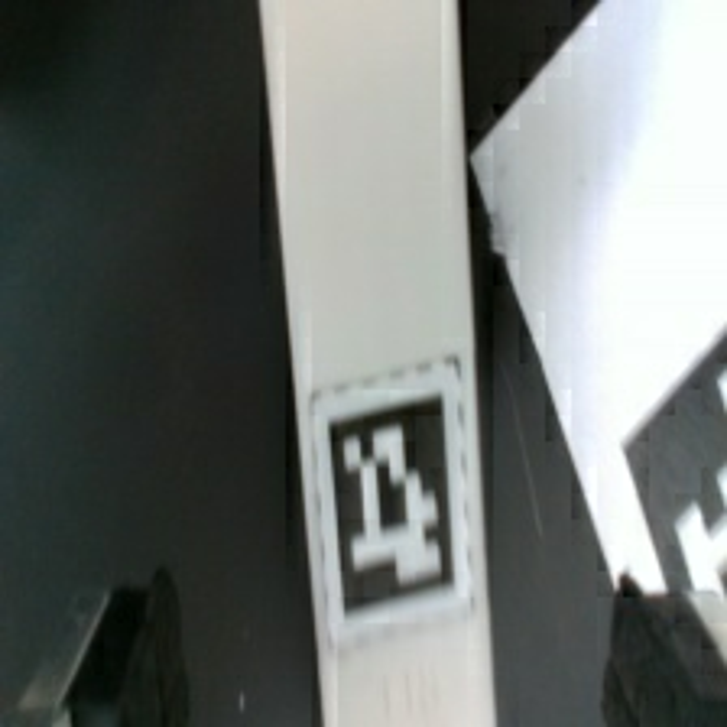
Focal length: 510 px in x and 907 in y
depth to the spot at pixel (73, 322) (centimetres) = 11.2
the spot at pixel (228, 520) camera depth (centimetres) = 11.9
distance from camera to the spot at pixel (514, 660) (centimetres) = 12.7
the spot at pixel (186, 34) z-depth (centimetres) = 10.8
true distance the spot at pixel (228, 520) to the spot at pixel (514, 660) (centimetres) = 7.2
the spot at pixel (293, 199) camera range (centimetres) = 8.2
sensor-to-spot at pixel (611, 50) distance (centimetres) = 11.3
